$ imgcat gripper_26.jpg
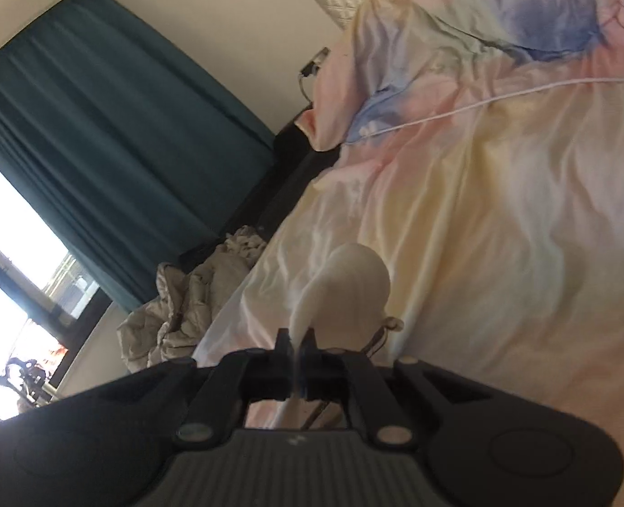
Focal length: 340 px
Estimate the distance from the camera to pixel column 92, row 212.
roughly 135 cm
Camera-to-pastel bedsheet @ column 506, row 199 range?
roughly 32 cm
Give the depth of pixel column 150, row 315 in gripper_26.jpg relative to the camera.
roughly 130 cm
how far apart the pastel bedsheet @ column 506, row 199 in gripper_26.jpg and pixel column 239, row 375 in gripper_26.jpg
roughly 34 cm
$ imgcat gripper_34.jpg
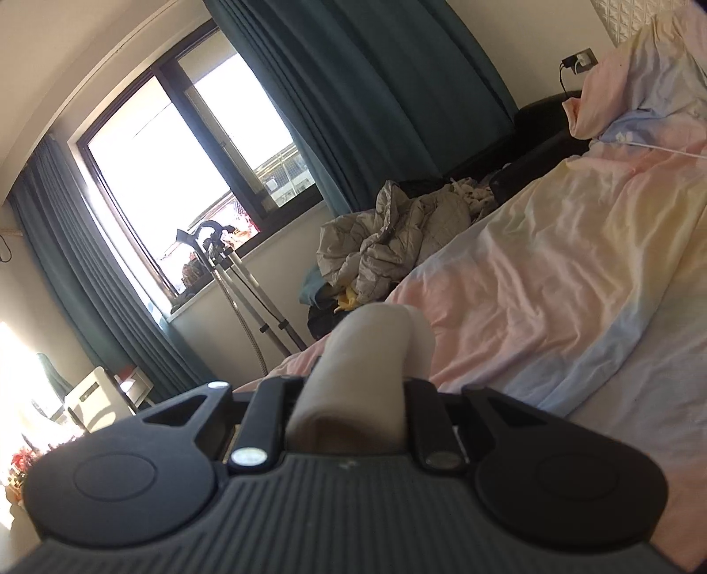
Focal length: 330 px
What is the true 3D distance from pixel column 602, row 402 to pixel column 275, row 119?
roughly 193 cm
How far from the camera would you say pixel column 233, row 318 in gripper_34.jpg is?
roughly 183 cm
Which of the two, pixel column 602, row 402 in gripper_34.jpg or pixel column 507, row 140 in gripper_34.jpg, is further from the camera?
pixel column 507, row 140 in gripper_34.jpg
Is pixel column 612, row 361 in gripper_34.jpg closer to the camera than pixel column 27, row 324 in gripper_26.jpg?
yes
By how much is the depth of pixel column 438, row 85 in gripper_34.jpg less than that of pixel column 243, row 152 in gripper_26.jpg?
30 cm
